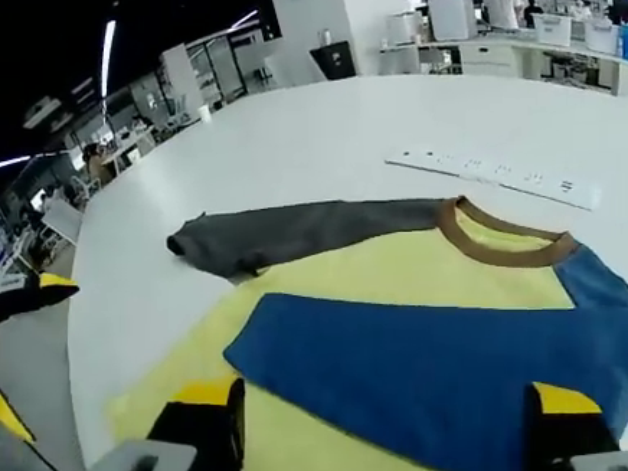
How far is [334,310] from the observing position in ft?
0.802

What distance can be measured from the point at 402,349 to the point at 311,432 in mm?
86

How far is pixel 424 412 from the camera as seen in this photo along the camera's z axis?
0.499 feet

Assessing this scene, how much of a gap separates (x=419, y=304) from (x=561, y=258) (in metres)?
0.131

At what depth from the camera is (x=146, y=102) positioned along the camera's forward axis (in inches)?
198.54

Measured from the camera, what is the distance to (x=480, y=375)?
0.507 feet

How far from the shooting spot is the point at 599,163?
26.5 centimetres

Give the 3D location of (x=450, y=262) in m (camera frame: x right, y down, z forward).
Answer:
(0.115, 0.023, 0.238)

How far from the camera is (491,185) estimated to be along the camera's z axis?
0.307 m

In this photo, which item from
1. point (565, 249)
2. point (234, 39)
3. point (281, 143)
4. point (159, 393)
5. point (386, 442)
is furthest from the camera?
point (234, 39)

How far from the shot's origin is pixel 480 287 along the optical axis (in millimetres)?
207

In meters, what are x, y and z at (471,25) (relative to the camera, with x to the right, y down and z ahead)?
(1.072, -1.620, 1.649)

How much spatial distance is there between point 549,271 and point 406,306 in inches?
4.86

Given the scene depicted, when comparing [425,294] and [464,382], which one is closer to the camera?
[464,382]

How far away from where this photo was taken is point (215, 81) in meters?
5.544

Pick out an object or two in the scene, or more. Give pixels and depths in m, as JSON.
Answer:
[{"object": "pale strip", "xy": [493, 172], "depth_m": 0.324}]

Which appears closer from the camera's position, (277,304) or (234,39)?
(277,304)

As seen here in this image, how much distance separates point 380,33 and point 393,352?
3.003 metres
